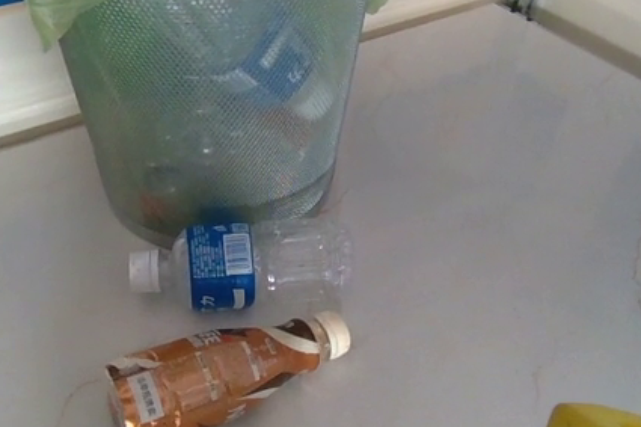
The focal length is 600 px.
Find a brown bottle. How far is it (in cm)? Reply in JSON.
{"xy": [175, 390], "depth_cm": 34.2}
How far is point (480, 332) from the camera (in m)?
0.43
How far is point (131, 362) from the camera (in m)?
0.35
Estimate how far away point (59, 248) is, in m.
0.50
